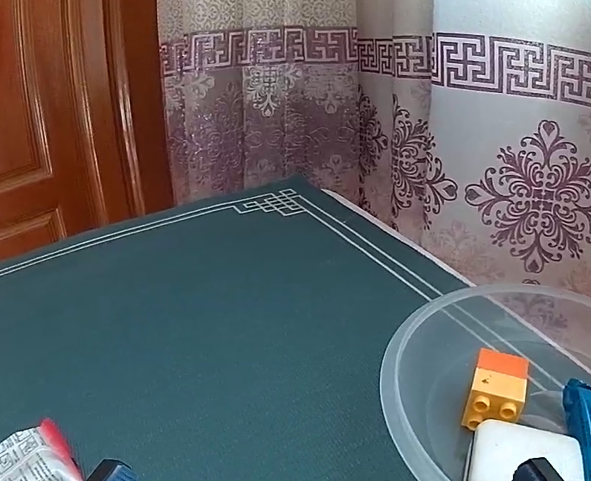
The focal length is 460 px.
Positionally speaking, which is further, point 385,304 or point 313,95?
point 313,95

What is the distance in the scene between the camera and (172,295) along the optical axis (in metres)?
0.38

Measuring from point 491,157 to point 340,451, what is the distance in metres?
0.28

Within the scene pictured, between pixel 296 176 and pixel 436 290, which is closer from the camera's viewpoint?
pixel 436 290

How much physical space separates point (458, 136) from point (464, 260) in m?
0.12

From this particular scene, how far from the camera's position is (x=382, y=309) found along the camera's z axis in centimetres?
35.0

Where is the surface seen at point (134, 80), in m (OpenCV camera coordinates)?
(-0.305, -0.316, 0.805)

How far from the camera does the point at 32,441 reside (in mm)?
206

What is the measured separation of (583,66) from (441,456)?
33.1 cm

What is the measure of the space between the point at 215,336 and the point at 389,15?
0.42 metres

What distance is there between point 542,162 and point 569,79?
82mm

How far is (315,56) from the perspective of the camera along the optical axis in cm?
54.2

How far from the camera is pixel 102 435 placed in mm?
242

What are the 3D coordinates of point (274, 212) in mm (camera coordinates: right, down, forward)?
(-24, -32, 527)

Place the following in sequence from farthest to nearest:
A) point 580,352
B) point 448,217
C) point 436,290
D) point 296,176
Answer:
point 296,176, point 448,217, point 436,290, point 580,352

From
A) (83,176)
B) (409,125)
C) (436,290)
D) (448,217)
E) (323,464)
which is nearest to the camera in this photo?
(323,464)

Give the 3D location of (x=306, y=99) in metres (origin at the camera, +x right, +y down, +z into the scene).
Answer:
(0.012, -0.181, 0.565)

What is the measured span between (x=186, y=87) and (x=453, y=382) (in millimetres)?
435

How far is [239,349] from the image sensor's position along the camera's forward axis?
313mm

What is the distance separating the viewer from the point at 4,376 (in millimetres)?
289

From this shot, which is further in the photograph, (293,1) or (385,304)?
(293,1)

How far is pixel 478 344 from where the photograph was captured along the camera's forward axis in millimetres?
301

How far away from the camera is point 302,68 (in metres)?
0.55
